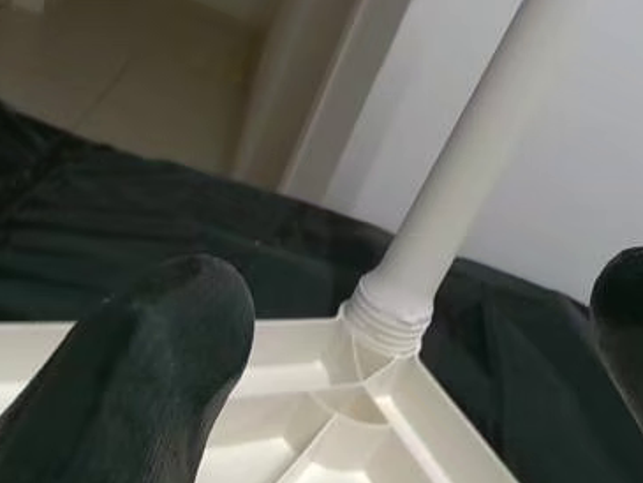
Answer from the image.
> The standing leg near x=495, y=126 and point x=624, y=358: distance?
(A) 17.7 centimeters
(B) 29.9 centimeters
B
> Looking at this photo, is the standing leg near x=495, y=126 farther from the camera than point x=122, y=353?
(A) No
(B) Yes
B
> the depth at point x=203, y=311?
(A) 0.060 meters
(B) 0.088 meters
B
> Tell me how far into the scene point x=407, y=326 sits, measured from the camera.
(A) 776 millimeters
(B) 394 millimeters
B
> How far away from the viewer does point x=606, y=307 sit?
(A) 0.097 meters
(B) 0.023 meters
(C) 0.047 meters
A
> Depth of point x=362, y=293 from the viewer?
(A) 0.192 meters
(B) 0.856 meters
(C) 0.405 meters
C
